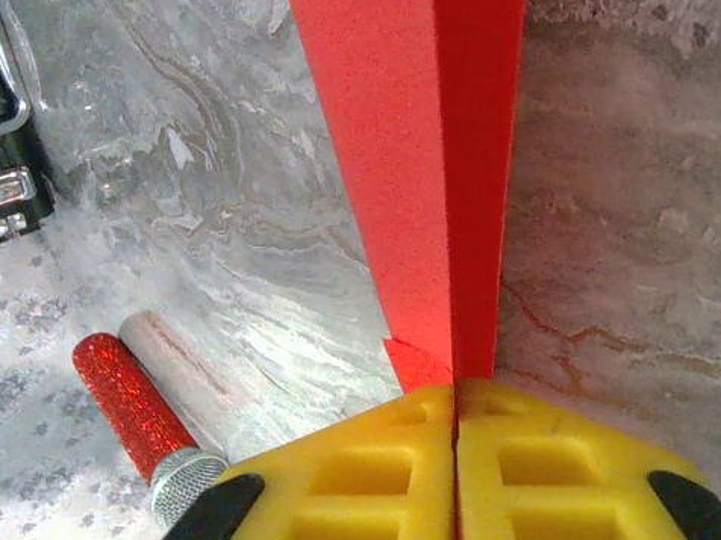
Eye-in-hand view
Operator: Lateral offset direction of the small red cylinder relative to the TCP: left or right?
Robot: left
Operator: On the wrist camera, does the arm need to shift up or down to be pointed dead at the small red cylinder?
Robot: down
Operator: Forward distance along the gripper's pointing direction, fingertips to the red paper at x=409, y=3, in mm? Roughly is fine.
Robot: ~43 mm
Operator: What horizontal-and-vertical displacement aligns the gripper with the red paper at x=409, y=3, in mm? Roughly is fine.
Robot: left by 8 mm / up by 56 mm
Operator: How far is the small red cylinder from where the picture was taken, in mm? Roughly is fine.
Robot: ~421 mm
